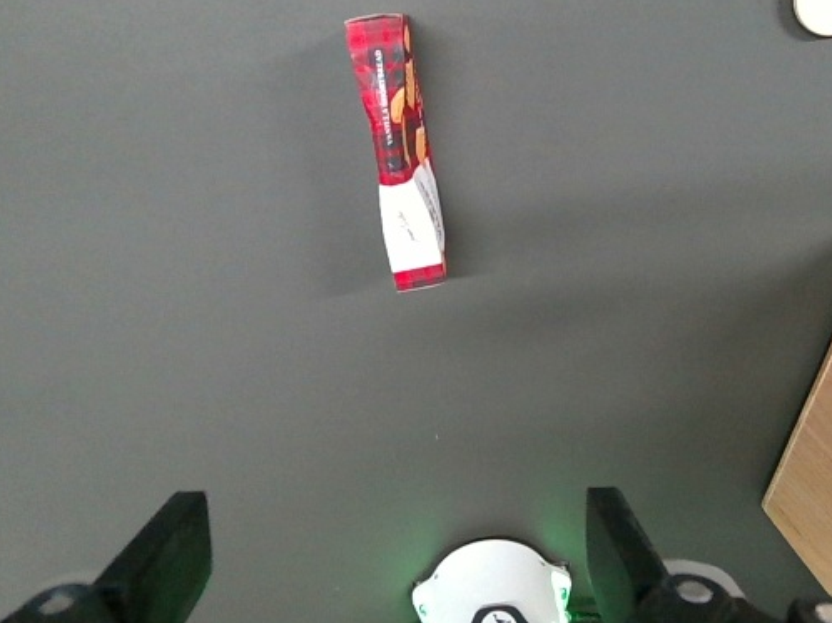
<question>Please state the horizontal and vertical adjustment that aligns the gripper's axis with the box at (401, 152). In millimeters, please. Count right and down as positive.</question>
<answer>(-15, -97)</answer>
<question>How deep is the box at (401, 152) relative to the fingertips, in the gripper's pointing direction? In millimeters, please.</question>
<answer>348</answer>
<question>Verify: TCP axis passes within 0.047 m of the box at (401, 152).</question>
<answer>No</answer>
